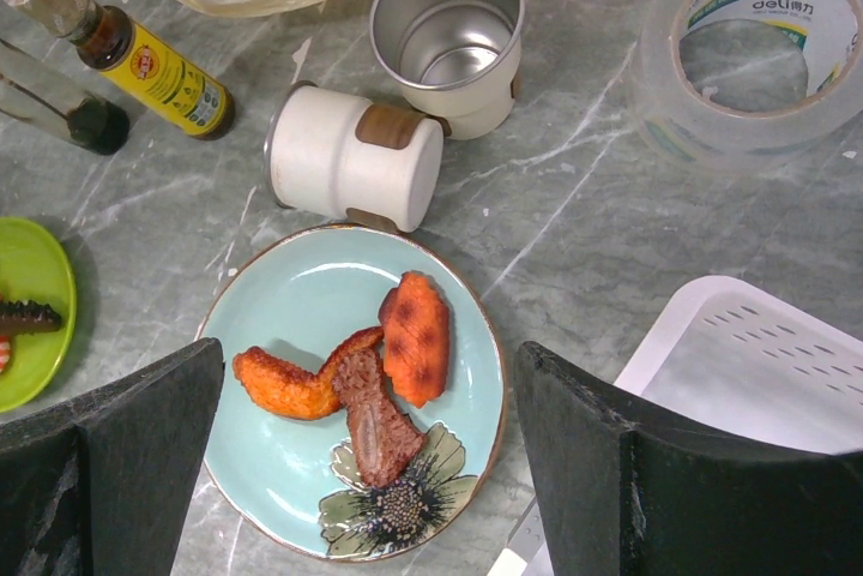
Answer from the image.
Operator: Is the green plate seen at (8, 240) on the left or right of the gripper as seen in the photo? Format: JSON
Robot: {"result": "left"}
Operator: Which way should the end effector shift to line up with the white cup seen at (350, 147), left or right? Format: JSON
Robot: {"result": "left"}
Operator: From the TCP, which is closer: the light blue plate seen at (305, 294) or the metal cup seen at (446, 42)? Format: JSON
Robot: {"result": "light blue plate"}
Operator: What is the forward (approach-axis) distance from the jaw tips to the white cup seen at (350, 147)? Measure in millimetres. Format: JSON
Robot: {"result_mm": 152}
